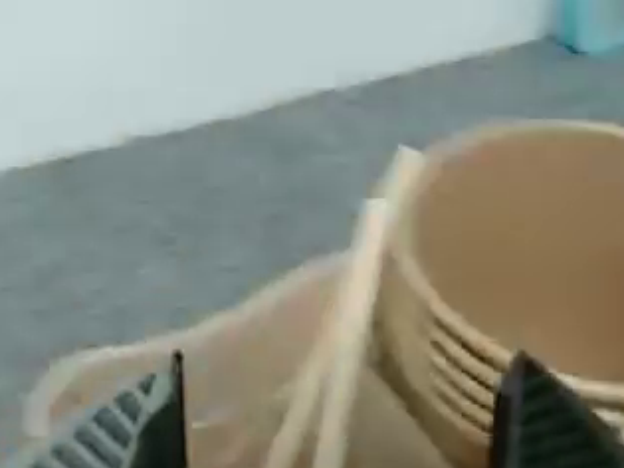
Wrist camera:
Which has the lower depth value, point (173, 171) or point (123, 116)?
Options: point (123, 116) | point (173, 171)
Answer:
point (173, 171)
Which has the lower depth value, point (484, 28) or point (10, 187)?
Options: point (10, 187) | point (484, 28)
Answer:
point (10, 187)
Distance of point (10, 187) relative to point (484, 28)?
Options: 17 cm | 30 cm
Answer:
30 cm
How far apart, point to point, are point (208, 258) and point (302, 211)?
Options: 5 cm | 8 cm
Answer:
5 cm
